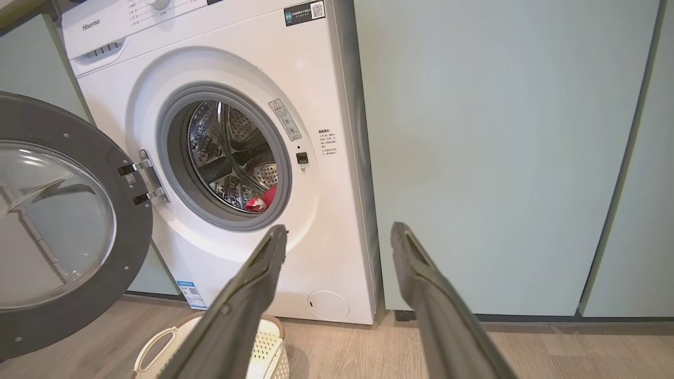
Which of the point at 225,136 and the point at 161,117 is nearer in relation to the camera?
the point at 161,117

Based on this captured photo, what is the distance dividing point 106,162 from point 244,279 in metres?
0.643

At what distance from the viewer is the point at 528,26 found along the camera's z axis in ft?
1.167

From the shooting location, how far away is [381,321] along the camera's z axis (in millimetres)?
707

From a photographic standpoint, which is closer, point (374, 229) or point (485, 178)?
point (485, 178)

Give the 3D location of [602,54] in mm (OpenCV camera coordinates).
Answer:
(391, -202, 350)

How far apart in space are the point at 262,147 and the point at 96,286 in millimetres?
560

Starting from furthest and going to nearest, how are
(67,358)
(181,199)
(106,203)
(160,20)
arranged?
(67,358)
(181,199)
(106,203)
(160,20)

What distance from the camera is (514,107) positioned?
401mm

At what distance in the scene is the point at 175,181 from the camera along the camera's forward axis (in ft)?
2.050

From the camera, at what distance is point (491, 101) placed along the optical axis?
40.5 cm

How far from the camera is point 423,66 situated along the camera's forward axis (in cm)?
40.3

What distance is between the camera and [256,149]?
0.887m

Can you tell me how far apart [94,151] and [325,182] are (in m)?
0.476

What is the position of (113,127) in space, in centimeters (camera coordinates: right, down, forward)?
(-51.5, -14.9, 57.3)

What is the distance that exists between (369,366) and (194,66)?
751 millimetres

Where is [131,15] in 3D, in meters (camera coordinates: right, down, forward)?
(-0.385, -0.331, 0.456)

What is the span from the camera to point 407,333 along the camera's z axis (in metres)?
0.663

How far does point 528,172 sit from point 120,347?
119.3 centimetres

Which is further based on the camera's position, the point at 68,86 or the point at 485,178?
the point at 68,86

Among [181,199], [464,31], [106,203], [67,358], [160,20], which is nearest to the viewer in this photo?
[464,31]

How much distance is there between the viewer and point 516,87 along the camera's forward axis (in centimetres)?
39.0

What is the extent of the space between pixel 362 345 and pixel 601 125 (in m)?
0.666
